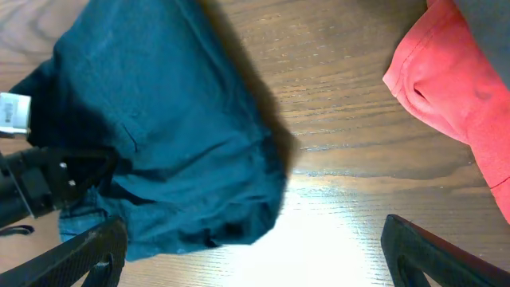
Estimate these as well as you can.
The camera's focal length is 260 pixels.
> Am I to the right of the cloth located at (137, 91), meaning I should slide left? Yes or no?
yes
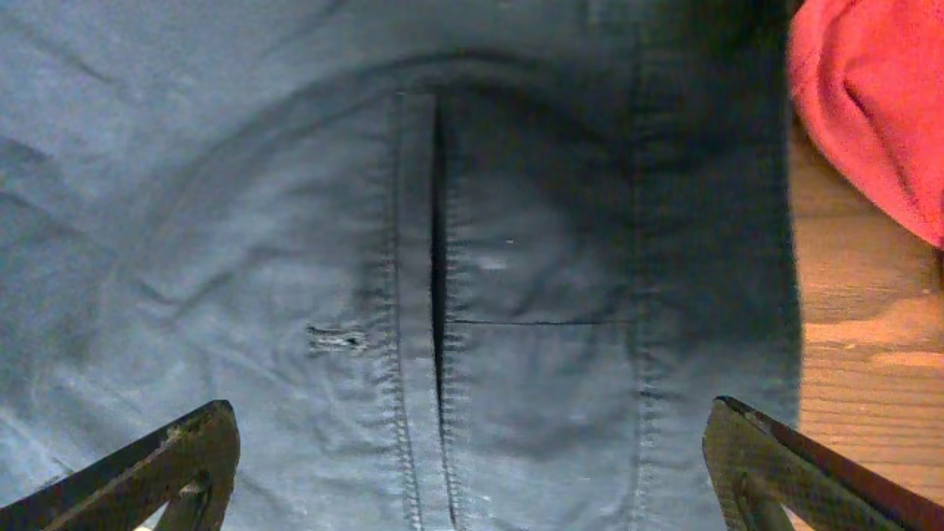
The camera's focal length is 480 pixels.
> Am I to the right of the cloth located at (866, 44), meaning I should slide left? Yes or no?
no
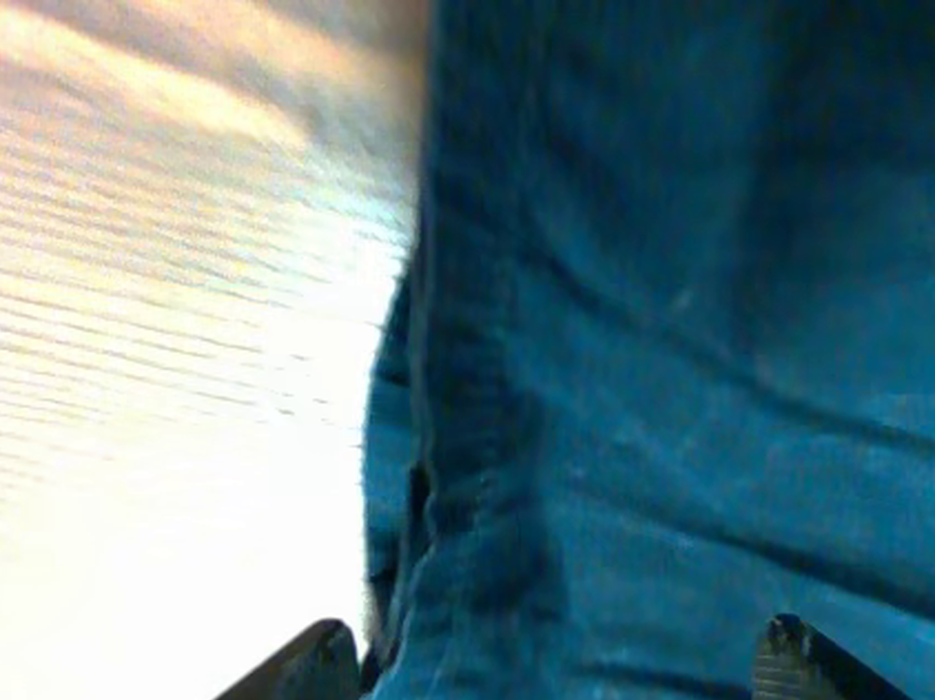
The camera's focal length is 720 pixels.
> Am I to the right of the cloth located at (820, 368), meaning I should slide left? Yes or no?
no
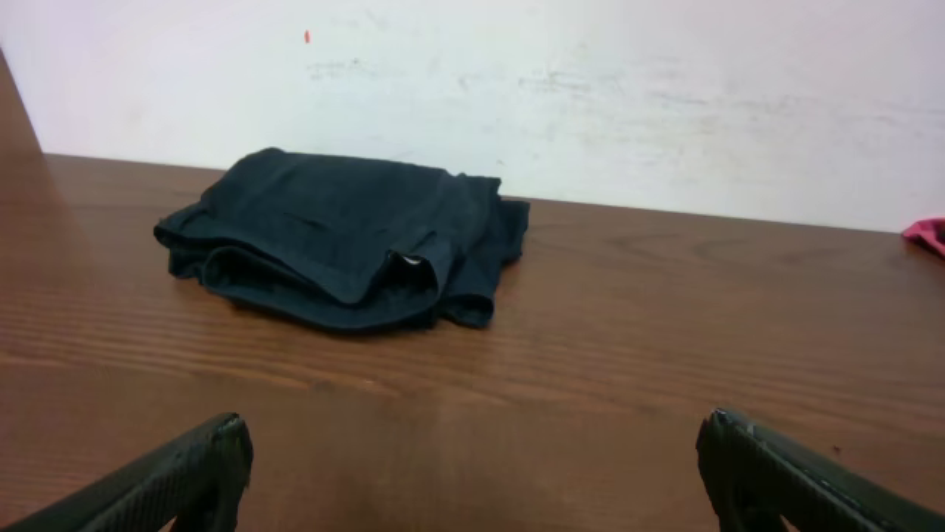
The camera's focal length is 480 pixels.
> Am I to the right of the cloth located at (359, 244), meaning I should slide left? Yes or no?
yes
